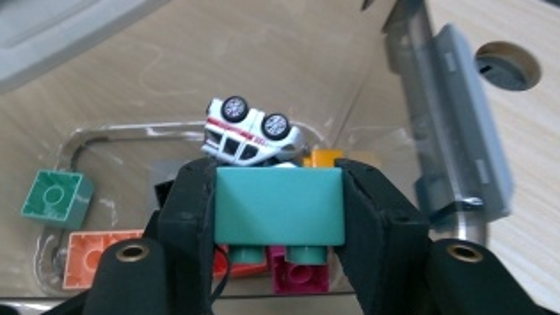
Q: Not the length, the width: how wide is the green brick at 56,196 (cm)? Tell me briefly.
A: Looks like 3.6 centimetres.
Q: Figure out whether the teal brick at 278,207 or the green brick at 56,196 is nearer the camera. Tell me briefly.
A: That would be the teal brick.
Q: distance from the green brick at 56,196 to the orange brick at 84,258 (cm)? Tell me briefly.
A: Roughly 4.8 centimetres in a straight line.
Q: How far is the orange brick at 84,258 from where the picture was taken (cm)? Tell me briefly.
A: It's roughly 22.4 centimetres from the lens.
Q: What depth would a depth sensor at the camera report for the white toy car (cm)? Tell me briefly.
A: Roughly 23.4 centimetres from the viewpoint.
